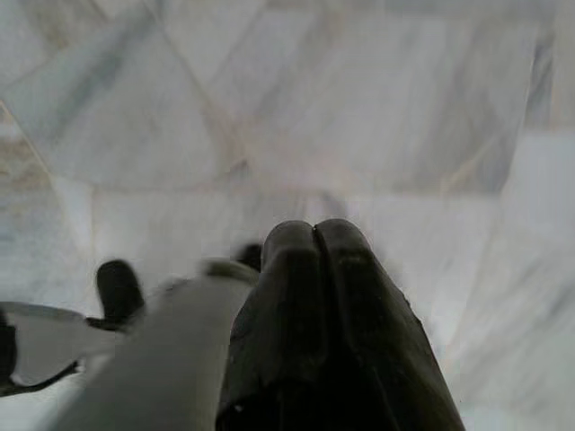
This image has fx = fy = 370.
In camera coordinates, point (467, 74) has a depth of 0.685 m.
In camera coordinates, point (365, 270) has a depth of 0.067 m.
In camera coordinates, point (462, 95) has a depth of 0.683 m.
In camera coordinates, point (494, 98) has a depth of 0.688 m.
In camera coordinates, point (520, 364) has a depth of 0.684 m.
In camera coordinates, point (261, 23) has a depth of 0.666 m.
